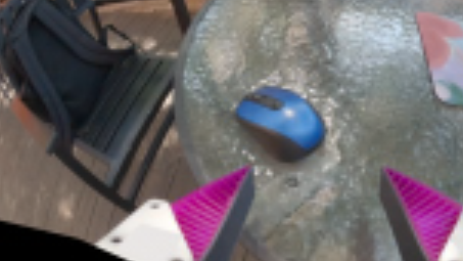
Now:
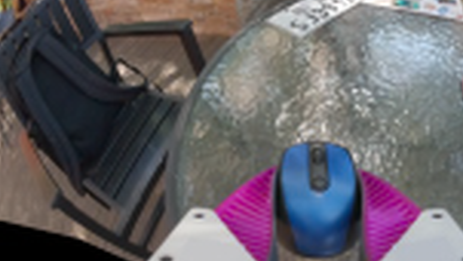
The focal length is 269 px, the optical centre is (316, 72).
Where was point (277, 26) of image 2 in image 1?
out of view
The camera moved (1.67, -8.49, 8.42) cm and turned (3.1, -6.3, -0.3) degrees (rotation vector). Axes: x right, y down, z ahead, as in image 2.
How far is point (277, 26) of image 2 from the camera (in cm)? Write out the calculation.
Match in image 1: out of view, so can't triangulate
Estimated depth ~ 44.4 cm
